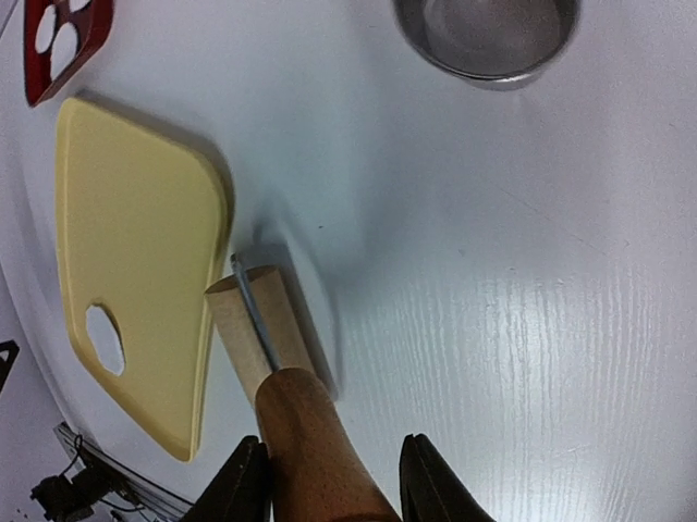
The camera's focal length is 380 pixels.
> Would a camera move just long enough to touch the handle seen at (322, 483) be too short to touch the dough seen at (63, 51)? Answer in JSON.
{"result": "yes"}
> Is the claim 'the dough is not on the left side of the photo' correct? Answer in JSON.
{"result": "no"}
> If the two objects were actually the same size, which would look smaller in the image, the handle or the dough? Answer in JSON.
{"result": "the dough"}
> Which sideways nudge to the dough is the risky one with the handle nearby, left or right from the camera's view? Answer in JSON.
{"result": "right"}
